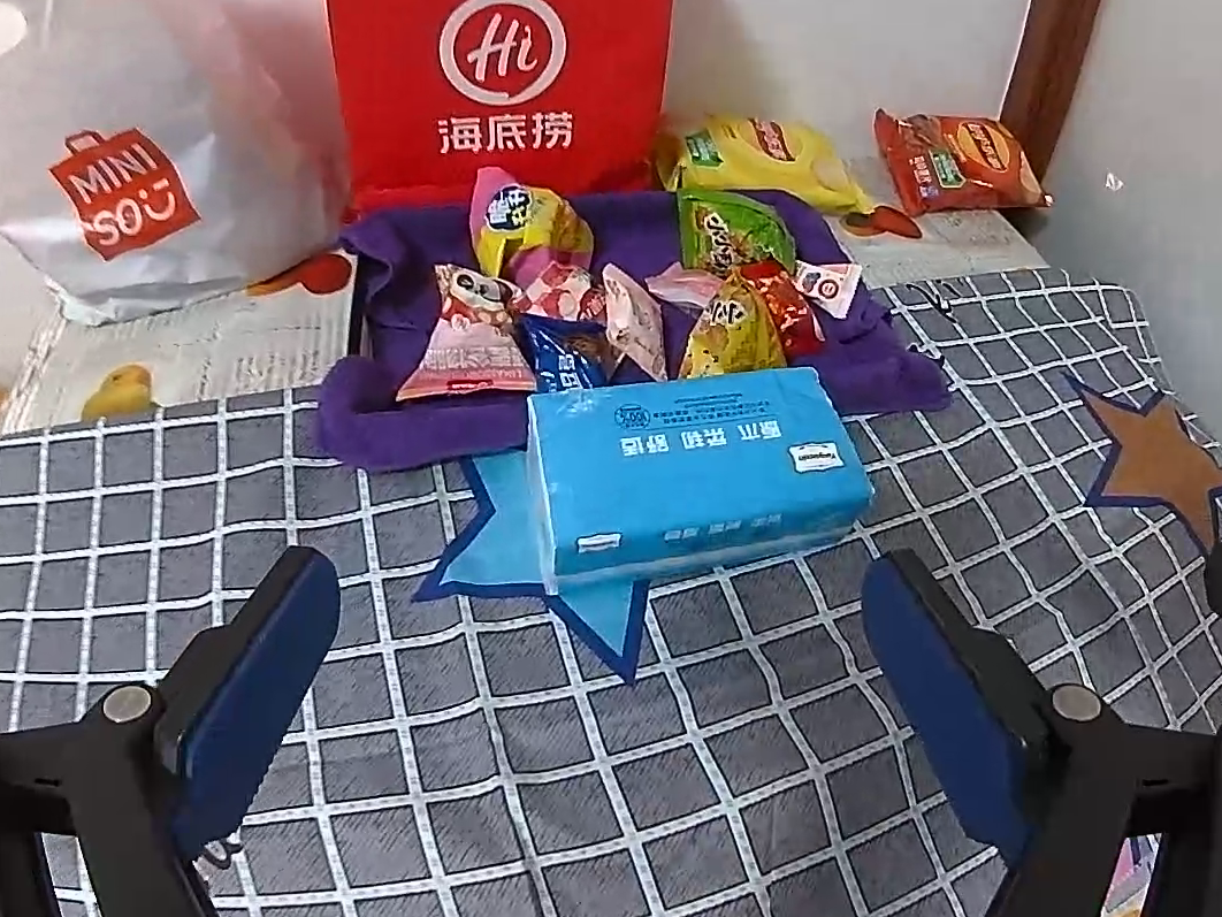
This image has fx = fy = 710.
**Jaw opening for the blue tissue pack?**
I'd say 9.1 cm.

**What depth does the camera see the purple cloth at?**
40.5 cm, roughly.

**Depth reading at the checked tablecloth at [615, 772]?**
I'd estimate 26.7 cm.

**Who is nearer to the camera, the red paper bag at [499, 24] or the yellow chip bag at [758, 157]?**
The red paper bag is closer.

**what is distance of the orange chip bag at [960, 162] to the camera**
I'd estimate 61.6 cm.

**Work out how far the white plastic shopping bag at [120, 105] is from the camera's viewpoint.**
Depth: 33.7 cm.

